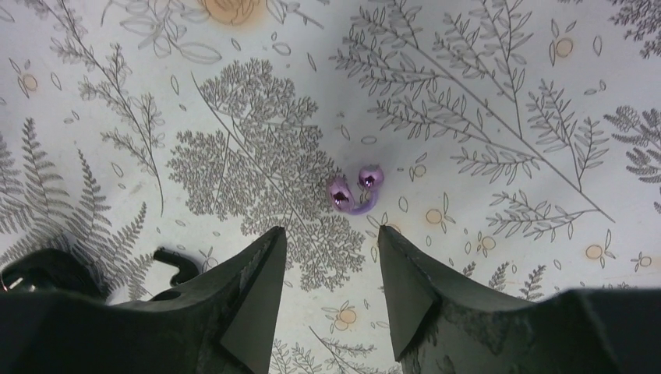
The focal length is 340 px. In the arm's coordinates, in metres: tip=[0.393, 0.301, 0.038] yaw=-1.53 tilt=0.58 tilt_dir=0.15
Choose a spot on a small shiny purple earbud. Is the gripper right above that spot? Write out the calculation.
Small shiny purple earbud: at (370, 175)
Spot straight below the gripper: (336, 209)
Gap right in the image ≈ 0.018 m
Gap up in the image ≈ 0.019 m
Image right, in the arm's axes = (cos(yaw), sin(yaw)) = (cos(-1.53), sin(-1.53)) = (0.041, -0.999)
Image up, in the arm's axes = (-sin(yaw), cos(yaw)) = (0.999, 0.041)
Move = gap right × image right + gap up × image up = 0.018 × (0.041, -0.999) + 0.019 × (0.999, 0.041) = (0.020, -0.017) m
Goal = tip + move = (0.393, 0.301) + (0.020, -0.017) = (0.413, 0.284) m
Distance to move = √(0.020² + (-0.017)²) = 0.026 m
Lined up (within 0.02 m)? 0.026 ≥ 0.02, so no
